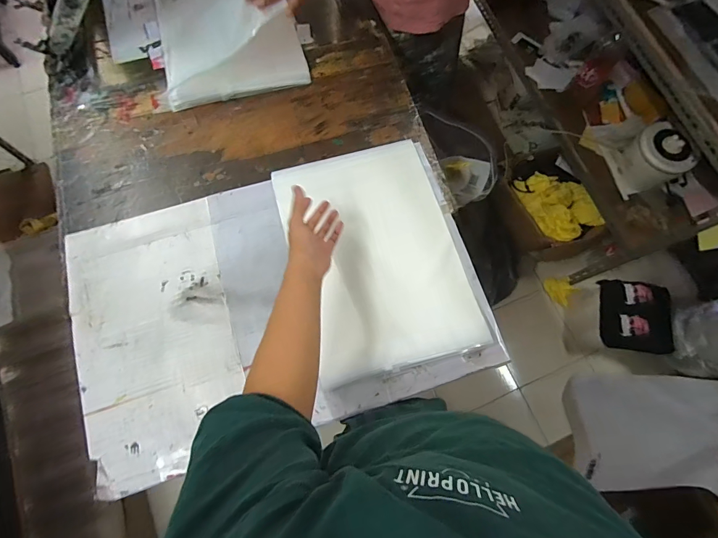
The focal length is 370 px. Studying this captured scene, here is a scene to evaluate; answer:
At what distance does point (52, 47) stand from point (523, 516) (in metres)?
1.065

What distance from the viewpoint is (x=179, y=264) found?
0.664 metres

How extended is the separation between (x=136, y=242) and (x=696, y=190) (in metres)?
1.531

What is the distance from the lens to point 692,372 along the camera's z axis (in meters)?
1.216

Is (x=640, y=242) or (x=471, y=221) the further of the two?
(x=471, y=221)

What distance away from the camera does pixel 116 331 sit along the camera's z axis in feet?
2.045

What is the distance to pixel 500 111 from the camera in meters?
1.669

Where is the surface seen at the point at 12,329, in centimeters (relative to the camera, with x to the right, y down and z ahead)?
(-120.4, 20.9, 128.0)

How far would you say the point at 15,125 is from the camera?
1477 mm

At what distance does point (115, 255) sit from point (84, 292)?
0.081 meters

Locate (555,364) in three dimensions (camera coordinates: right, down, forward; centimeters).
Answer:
(75.8, 36.8, 142.3)

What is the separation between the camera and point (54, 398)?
3.391ft

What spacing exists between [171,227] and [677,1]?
1281 mm

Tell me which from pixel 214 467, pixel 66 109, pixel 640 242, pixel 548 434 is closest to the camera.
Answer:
pixel 214 467

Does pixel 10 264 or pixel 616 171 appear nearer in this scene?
pixel 616 171

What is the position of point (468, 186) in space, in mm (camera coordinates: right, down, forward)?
(282, -213, 946)

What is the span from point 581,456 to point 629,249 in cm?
70.0

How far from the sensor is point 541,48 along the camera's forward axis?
1313mm

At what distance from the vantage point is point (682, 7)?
2.866 feet

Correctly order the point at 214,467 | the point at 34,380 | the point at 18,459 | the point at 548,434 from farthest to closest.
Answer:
the point at 548,434
the point at 34,380
the point at 18,459
the point at 214,467

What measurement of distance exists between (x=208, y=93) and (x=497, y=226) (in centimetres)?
114.7

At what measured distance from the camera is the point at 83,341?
61.4cm

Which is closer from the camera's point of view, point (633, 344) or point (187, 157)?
point (187, 157)
